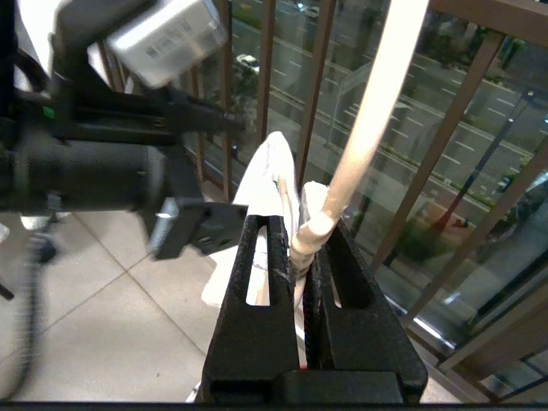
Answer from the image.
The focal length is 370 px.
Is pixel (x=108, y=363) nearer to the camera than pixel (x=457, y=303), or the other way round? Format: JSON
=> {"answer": "pixel (x=457, y=303)"}
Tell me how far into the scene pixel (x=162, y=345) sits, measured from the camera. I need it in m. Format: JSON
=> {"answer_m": 1.24}
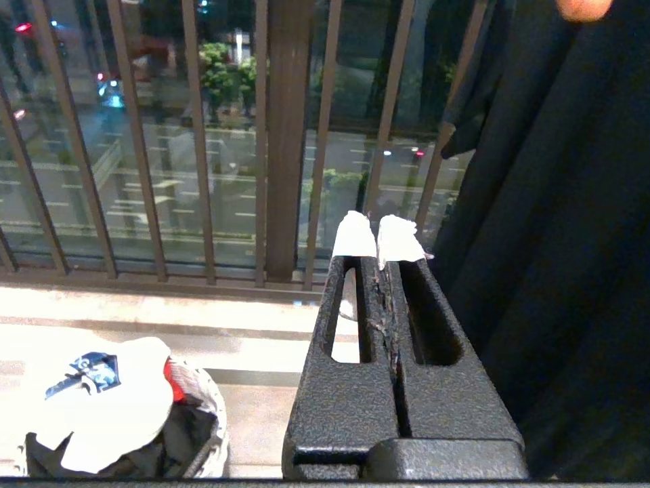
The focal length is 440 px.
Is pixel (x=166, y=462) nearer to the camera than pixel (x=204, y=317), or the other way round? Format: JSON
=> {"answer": "pixel (x=166, y=462)"}
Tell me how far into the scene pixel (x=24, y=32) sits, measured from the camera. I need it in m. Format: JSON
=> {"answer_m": 0.83}
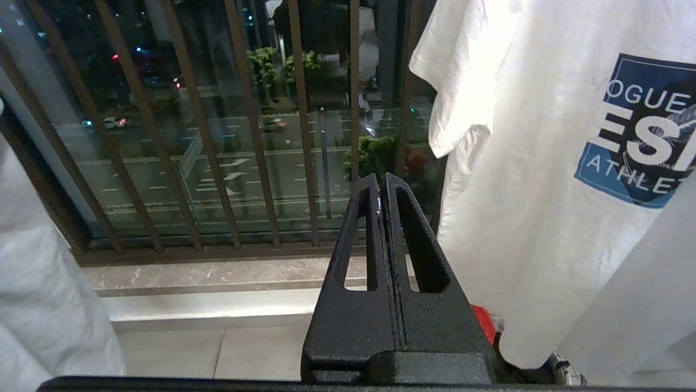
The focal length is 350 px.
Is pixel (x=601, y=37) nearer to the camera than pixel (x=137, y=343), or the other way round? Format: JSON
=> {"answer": "pixel (x=601, y=37)"}
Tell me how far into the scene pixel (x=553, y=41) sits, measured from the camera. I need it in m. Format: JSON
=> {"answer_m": 0.41}
